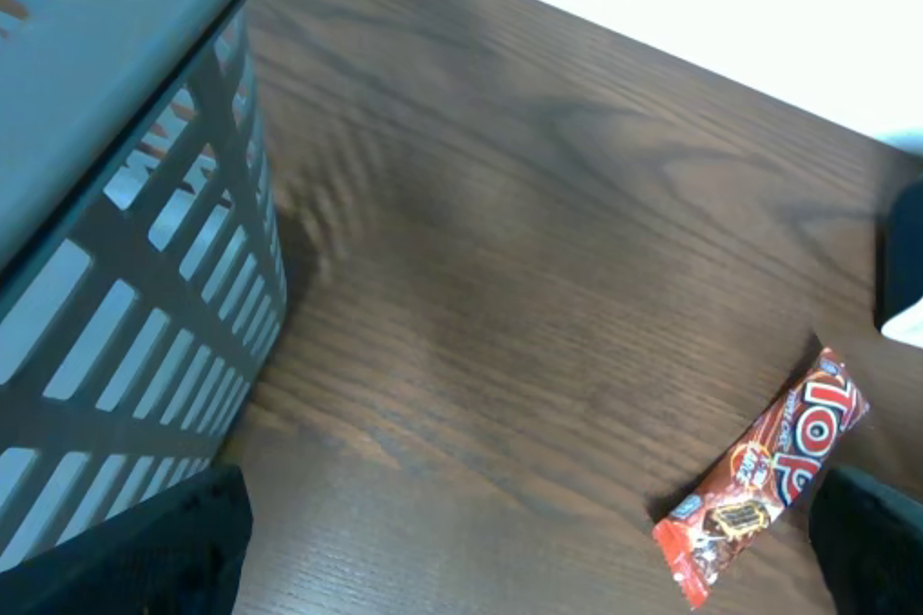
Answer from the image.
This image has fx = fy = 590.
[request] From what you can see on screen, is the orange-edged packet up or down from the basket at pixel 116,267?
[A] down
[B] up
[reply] [A]
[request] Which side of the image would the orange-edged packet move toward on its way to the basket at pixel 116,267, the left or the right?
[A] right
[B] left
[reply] [B]
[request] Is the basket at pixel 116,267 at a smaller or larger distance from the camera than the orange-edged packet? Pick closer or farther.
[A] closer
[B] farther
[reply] [A]
